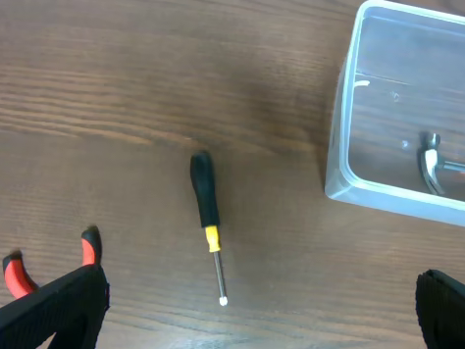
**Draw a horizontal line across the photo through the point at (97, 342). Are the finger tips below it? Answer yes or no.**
No.

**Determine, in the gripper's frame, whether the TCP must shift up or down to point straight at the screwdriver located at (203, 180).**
Move down.

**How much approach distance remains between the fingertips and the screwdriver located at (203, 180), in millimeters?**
Roughly 213 millimeters.

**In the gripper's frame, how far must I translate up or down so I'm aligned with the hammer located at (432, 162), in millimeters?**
The gripper should go 70 millimeters down.

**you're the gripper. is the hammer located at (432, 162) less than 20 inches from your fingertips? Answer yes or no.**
Yes

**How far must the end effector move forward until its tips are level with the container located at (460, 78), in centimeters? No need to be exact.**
It's 32 centimeters.

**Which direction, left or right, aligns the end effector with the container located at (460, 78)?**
Right, judging by the image.

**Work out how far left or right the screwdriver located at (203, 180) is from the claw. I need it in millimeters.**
Around 59 millimeters left.

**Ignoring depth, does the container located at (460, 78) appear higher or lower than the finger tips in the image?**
The container located at (460, 78) is higher in the image.

